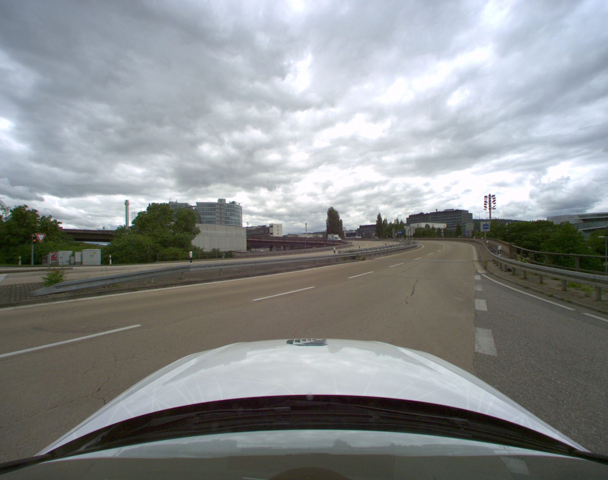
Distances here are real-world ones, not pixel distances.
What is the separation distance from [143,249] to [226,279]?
25.3 metres

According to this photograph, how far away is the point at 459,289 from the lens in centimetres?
840

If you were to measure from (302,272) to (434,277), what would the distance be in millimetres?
6834

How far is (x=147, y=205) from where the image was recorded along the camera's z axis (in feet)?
190

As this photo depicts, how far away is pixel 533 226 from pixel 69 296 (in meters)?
81.9

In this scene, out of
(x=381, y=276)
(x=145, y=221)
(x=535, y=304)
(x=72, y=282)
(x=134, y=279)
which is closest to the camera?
(x=535, y=304)

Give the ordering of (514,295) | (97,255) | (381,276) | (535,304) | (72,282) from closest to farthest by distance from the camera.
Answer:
(535,304), (514,295), (72,282), (381,276), (97,255)

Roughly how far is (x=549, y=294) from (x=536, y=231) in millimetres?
70480

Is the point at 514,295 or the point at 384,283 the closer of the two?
the point at 514,295

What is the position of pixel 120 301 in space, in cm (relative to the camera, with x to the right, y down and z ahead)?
(-504, 169, 673)

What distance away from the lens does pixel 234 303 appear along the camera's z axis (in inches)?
261

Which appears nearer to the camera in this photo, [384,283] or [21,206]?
[384,283]

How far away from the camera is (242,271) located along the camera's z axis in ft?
44.5

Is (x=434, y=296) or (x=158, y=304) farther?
(x=434, y=296)

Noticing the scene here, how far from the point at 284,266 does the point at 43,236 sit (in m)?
31.5

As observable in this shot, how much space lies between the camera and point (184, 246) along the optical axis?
3632cm

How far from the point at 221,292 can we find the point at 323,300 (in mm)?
3491

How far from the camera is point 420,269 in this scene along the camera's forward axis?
581 inches

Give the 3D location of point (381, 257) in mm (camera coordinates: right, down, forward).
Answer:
(8055, 1791, 25779)

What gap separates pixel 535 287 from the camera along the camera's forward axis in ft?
27.3

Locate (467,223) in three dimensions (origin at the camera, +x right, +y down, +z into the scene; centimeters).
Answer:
(3393, -343, 5132)

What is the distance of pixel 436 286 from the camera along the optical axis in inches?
358

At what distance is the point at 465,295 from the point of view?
7.48 meters
